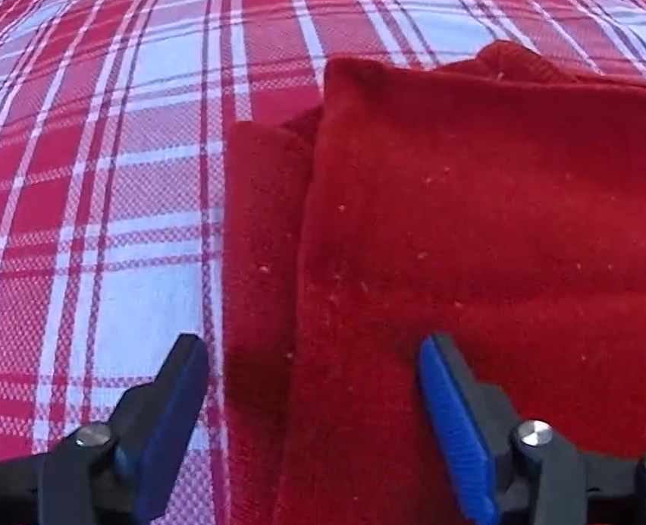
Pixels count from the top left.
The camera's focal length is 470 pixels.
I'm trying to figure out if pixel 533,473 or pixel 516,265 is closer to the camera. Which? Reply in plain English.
Should be pixel 533,473.
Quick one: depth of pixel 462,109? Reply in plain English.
Somewhere near 17.4cm.
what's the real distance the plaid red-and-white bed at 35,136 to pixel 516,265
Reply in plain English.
Around 25.3cm, point to point.
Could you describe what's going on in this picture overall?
A gripper with two dark fingers is reaching over a folded piece of solid red fabric. The fabric lies on a plaid covering in red, pink and white, and small pale specks of lint dot its surface.
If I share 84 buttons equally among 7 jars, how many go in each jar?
Each jar gets 12 buttons.
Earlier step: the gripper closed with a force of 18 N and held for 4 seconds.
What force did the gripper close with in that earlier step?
It closed with a force of 18 N.
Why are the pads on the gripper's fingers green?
They're blue, not green.
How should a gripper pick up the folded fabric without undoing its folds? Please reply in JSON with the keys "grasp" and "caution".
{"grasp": "pinch all the layers together along a folded edge", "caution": "lift slowly and keep the layers together so they don't slip apart"}
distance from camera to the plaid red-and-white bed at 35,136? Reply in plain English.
22.3cm or so.
